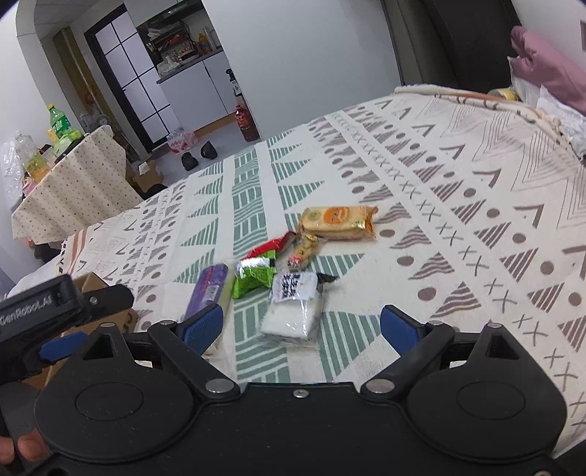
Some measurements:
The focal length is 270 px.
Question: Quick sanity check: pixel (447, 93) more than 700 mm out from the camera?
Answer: nope

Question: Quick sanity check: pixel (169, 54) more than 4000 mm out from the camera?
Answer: nope

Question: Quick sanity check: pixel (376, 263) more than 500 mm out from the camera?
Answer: nope

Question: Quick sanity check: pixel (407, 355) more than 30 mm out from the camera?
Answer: yep

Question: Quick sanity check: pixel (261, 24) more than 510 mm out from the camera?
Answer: yep

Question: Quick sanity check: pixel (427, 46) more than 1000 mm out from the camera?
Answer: nope

